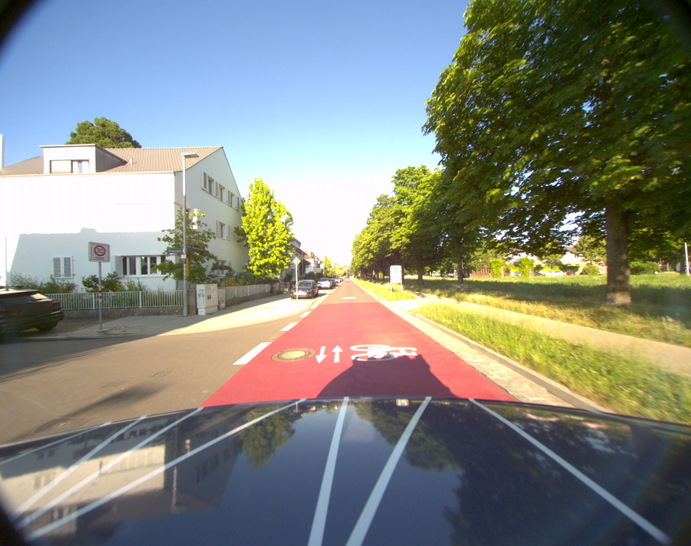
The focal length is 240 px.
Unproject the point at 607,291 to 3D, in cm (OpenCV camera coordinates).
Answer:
(826, 50, 768)

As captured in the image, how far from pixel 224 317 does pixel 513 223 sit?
13.7m

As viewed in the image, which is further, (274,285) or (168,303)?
(274,285)

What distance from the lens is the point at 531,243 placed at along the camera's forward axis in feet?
37.2

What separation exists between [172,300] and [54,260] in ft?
25.7

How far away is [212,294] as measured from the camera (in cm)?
1161

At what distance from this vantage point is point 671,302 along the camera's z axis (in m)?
9.60

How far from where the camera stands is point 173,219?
13.6 m

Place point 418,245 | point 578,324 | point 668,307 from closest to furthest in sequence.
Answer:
point 578,324
point 668,307
point 418,245

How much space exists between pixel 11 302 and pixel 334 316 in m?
10.5

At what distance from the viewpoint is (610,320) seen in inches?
270

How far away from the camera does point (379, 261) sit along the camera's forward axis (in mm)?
48391

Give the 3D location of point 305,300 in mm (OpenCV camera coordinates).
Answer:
(-3191, 1886, 18718)

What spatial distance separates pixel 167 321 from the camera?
33.6 feet

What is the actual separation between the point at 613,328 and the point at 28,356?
15.1 metres

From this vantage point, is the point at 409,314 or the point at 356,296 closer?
the point at 409,314

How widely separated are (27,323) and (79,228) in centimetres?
847

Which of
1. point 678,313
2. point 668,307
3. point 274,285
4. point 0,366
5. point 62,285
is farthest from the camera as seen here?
point 274,285

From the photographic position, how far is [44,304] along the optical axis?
8.20 metres

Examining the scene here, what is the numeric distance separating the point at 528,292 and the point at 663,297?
20.8 ft

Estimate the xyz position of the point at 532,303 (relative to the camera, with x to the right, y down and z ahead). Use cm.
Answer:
(833, 123, 1091)

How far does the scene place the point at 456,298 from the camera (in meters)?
14.5

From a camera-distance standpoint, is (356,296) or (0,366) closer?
(0,366)
